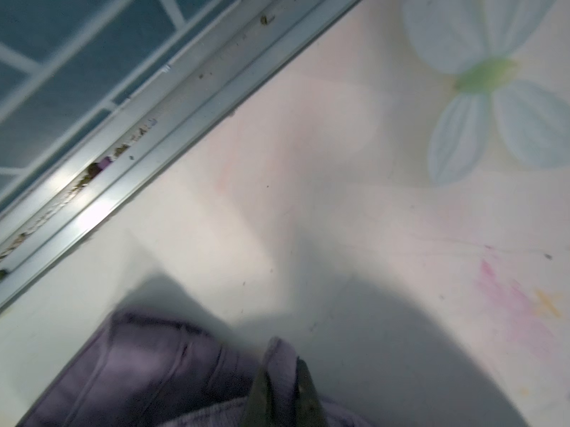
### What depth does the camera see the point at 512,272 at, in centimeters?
It's roughly 13.6 cm from the lens.

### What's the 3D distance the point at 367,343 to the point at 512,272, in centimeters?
Close to 9.0 cm.

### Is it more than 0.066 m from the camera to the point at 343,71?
Yes

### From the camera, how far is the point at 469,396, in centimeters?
Around 14.3 cm.

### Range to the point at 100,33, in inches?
About 4.3 in.

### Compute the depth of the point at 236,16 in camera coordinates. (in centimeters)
15.8 cm.

